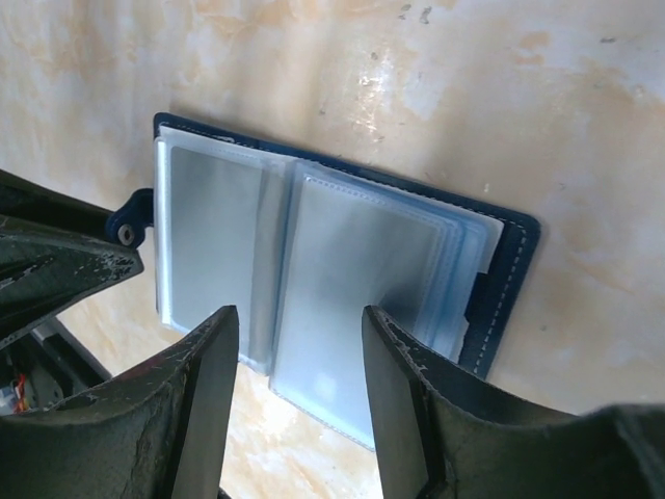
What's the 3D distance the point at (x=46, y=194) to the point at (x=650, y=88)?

8.3 inches.

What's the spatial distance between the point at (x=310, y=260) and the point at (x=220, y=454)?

2.9 inches.

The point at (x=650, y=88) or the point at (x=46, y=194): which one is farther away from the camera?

The point at (x=46, y=194).

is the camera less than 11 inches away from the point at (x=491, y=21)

Yep.

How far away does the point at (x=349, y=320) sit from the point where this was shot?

6.4 inches.

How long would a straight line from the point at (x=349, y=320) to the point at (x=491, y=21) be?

4.0 inches.

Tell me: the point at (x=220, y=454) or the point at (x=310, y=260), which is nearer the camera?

The point at (x=220, y=454).

